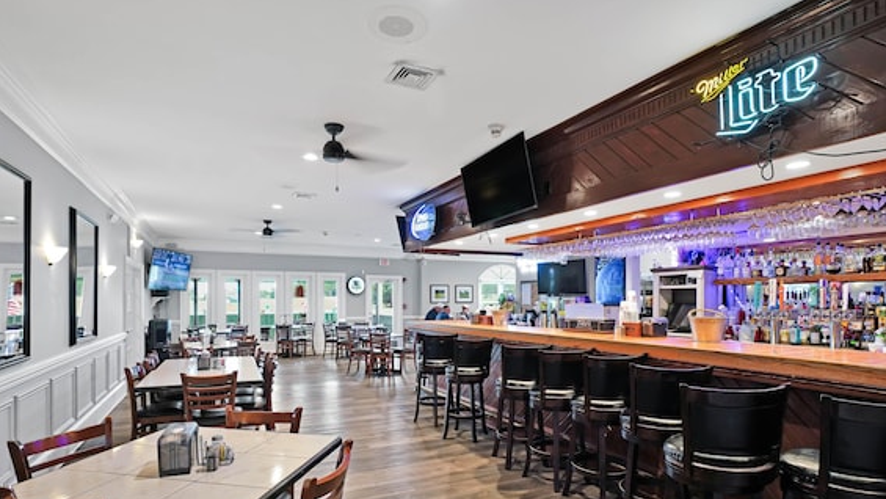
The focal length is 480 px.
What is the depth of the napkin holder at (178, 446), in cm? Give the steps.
Endpoints: (178, 423), (178, 475)
Physical size ≈ 20.8 cm
Apparent size = 475 - 423 = 52 px
Distance from the camera = focal length · physical size / apparent size = 480 · 20.8 / 52 = 192.0 cm
